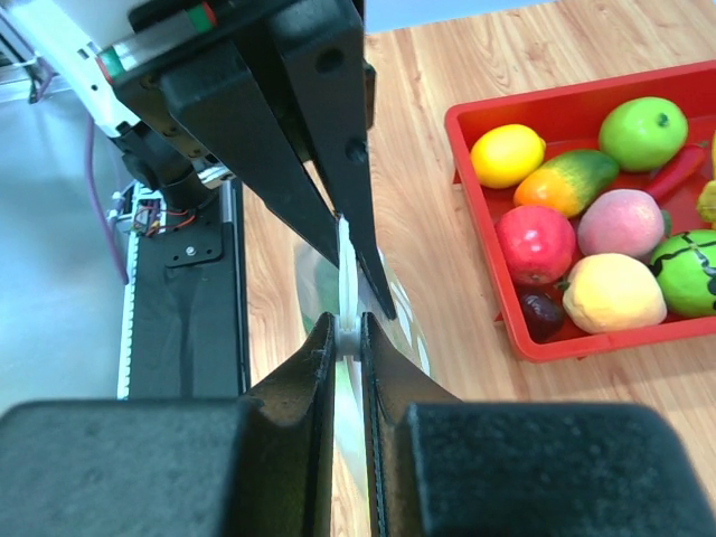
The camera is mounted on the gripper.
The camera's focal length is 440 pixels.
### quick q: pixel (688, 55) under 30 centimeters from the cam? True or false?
False

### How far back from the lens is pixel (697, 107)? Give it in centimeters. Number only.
51.7

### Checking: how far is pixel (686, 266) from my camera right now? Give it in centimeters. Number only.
37.6

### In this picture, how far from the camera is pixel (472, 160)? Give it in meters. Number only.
0.488

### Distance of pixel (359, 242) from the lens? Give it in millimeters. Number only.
157

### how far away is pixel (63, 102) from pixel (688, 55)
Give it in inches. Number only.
36.0

